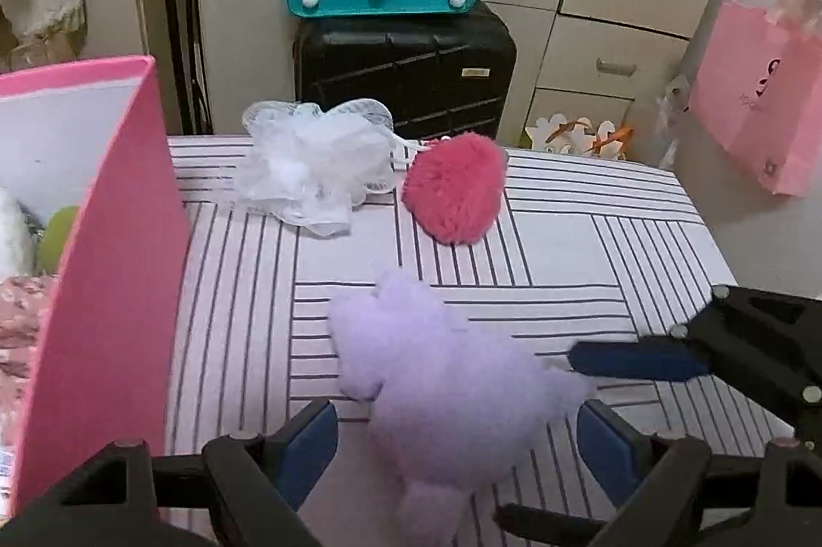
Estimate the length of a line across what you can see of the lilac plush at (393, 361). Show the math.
Real span: about 10.3 cm
Edge pixels: (331, 301), (510, 473)
Apparent span = sqrt((510 - 331)^2 + (473 - 301)^2) = 248 px
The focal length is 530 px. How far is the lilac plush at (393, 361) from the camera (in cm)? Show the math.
Distance from the camera = focal length * real span / apparent span = 530 * 10.3 / 248 = 22.0 cm
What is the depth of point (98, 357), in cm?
13.6
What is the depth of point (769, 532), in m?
0.06
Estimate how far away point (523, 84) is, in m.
1.09
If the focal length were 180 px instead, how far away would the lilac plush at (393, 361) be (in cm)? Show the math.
Distance from the camera = focal length * real span / apparent span = 180 * 10.3 / 248 = 7.5 cm
